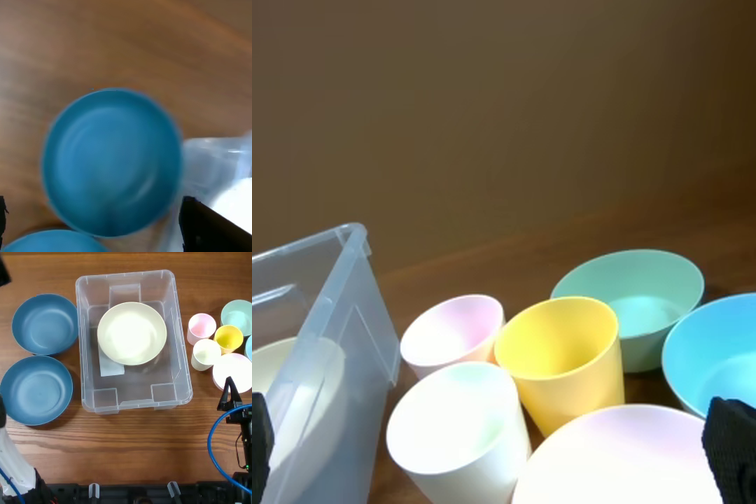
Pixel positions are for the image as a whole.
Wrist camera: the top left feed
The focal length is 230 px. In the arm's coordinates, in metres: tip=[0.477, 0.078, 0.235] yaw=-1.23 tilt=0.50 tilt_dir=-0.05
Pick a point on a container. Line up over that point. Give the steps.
Container: at (220, 164)
Going straight down, the gripper lands at: (60, 148)
Error right in the picture ≈ 0.276 m
Error up in the picture ≈ -0.030 m
Picture right, in the arm's axes = (cos(yaw), sin(yaw)) = (cos(-1.23), sin(-1.23)) = (0.334, -0.942)
Picture up, in the arm's axes = (-sin(yaw), cos(yaw)) = (0.942, 0.334)
Move = error right · picture right + error up · picture up = 0.276 · (0.334, -0.942) + (-0.030) · (0.942, 0.334) = (0.064, -0.270) m
New position = tip + move = (0.477, 0.078) + (0.064, -0.270) = (0.541, -0.192) m
Length of the move = √(0.064² + (-0.270)²) = 0.277 m
Already lined up (within 0.02 m)? 0.277 ≥ 0.02, so no
